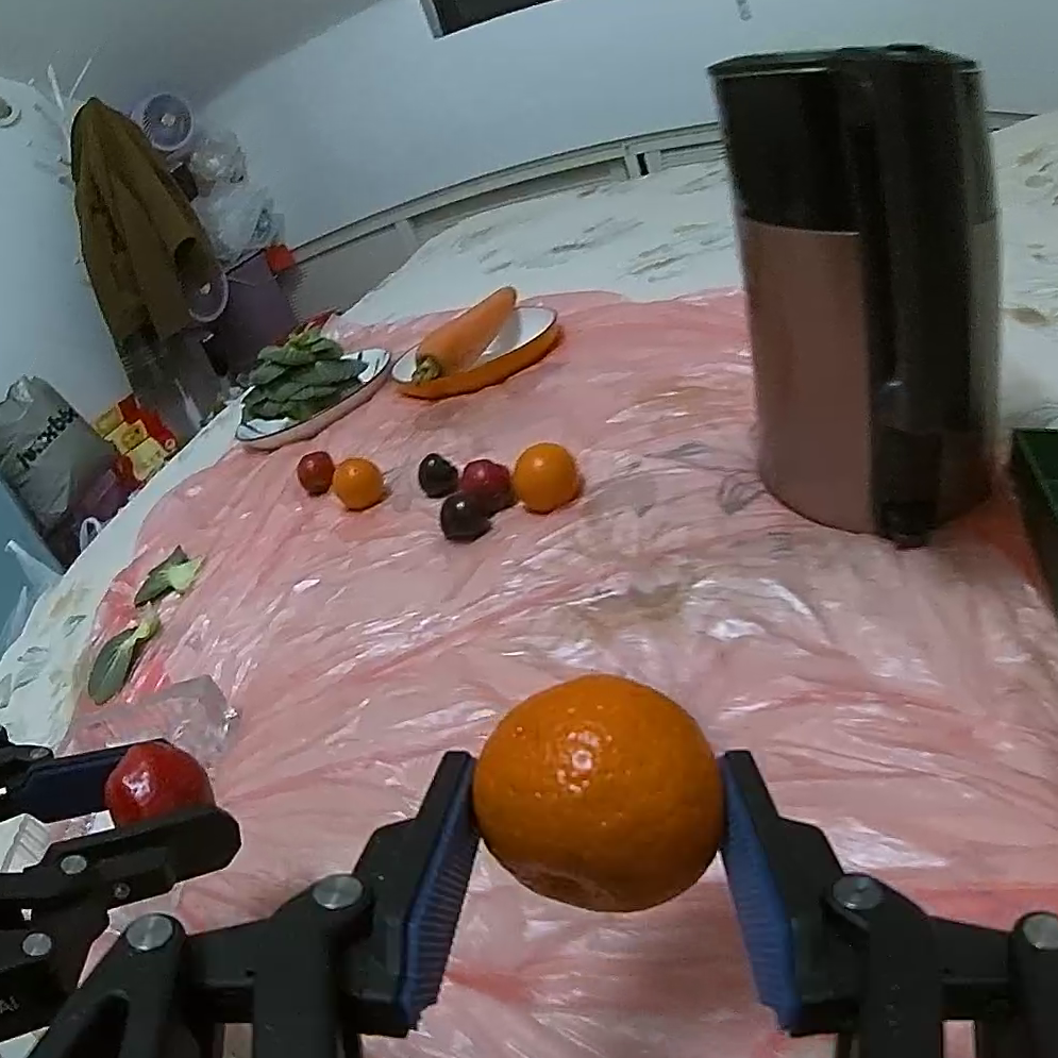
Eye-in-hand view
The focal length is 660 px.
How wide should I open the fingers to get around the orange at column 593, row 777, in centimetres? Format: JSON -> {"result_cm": 4.1}
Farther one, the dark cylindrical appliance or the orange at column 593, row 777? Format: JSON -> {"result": "dark cylindrical appliance"}
